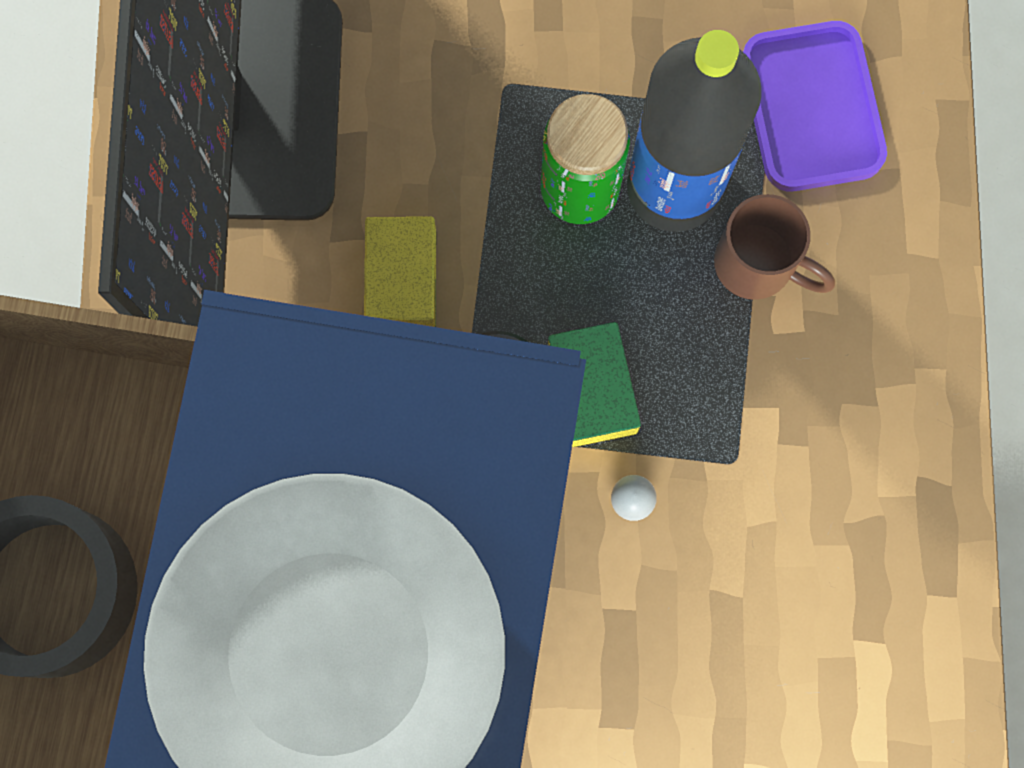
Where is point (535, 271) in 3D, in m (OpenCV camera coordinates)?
(0.021, -0.102, 1.441)

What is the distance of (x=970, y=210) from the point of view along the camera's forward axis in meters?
1.455

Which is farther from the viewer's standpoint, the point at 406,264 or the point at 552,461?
the point at 406,264

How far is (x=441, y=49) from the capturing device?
1485mm

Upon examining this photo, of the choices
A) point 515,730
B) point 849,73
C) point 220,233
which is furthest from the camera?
point 849,73

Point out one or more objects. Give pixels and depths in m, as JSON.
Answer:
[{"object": "monitor", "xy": [192, 138], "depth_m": 1.206}, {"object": "sponge", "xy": [400, 269], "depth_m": 1.401}]

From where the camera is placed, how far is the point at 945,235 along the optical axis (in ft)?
4.756

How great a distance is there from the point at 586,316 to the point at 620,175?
0.140 metres

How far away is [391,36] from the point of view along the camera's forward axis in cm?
148.7

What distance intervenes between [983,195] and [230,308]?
1686mm

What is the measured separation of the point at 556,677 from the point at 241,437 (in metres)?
0.634

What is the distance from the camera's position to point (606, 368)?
4.542ft

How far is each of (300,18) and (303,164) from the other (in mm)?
144

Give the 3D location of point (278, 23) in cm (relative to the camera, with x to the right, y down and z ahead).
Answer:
(-21.8, -33.7, 147.9)

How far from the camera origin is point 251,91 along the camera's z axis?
1.465 meters

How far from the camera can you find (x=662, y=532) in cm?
139.5

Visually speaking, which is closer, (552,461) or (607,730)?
(552,461)

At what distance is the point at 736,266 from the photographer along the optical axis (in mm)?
1370
